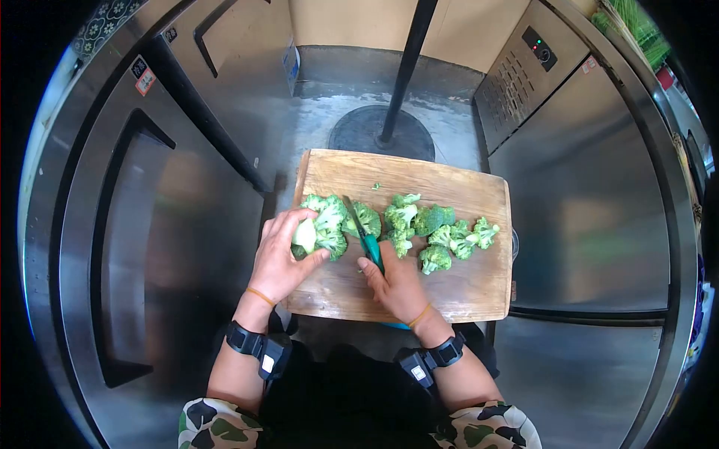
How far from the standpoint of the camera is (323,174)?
453 millimetres

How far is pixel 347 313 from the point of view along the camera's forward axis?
408 mm

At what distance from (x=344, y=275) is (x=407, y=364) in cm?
20.2

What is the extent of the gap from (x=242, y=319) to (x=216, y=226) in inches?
13.22

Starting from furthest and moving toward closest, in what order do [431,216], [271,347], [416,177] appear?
1. [416,177]
2. [431,216]
3. [271,347]

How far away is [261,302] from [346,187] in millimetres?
279

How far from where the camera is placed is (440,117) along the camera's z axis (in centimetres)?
96.7

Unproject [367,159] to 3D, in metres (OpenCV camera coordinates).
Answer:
(-0.003, -0.147, 0.465)

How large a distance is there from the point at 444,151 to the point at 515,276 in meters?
0.606

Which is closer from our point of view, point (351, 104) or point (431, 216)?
point (431, 216)

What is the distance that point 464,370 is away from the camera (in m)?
0.254

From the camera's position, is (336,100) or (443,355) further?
(336,100)

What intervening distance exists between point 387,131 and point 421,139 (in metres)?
0.193

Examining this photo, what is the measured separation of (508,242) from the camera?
46.7 cm

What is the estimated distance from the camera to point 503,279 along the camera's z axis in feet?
1.472

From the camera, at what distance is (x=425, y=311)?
0.283 meters

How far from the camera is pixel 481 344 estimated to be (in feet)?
1.223

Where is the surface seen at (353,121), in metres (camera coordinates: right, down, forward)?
(-0.063, -0.440, 0.857)

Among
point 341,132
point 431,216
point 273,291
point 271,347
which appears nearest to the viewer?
point 271,347

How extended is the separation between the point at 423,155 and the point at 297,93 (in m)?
0.635

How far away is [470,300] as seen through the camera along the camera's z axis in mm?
432

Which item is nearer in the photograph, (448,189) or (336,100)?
(448,189)

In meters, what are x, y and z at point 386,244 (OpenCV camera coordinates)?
(0.025, 0.021, 0.325)
